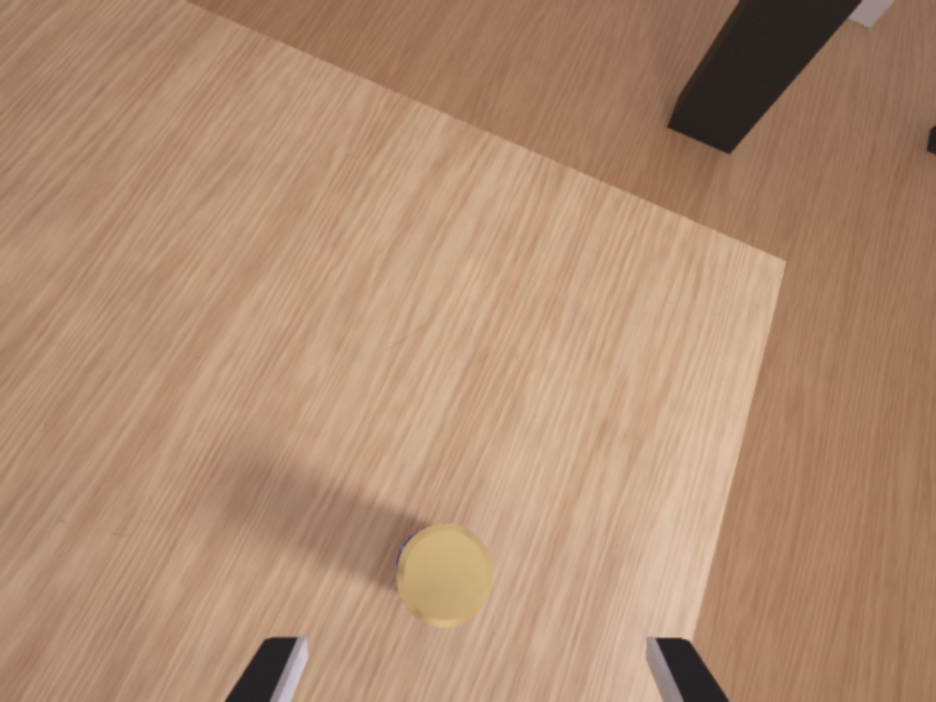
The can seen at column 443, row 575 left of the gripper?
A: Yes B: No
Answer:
A: Yes
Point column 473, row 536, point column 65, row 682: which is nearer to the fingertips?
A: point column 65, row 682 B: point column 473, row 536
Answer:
B: point column 473, row 536
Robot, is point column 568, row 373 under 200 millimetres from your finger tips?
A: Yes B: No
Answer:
B: No
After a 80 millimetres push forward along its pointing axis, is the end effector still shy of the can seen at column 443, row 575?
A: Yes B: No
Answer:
A: Yes
